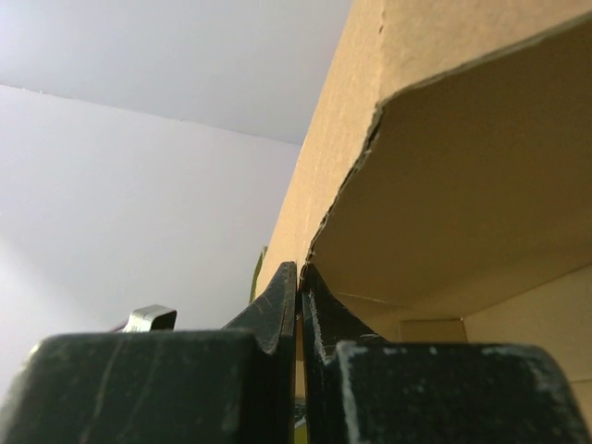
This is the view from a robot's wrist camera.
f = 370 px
What distance is there between the spot at (256,25) and the spot at (141,266), in centimeters? No need to be exact. Digits only.
51
What depth would a depth sensor at the camera report for the spot at (24,150), in centimeters? No need to be exact. Digits only.
76
What's the depth to the spot at (31,273), in centimeters? No need to be exact. Digits only.
70
Please tell me the depth of the spot at (256,25) as seen from the camera. In centimeters, please. No need to be exact. Digits only.
57
What's the distance from my viewpoint to the spot at (104,325), in centimeters? No need to be exact. Digits only.
70
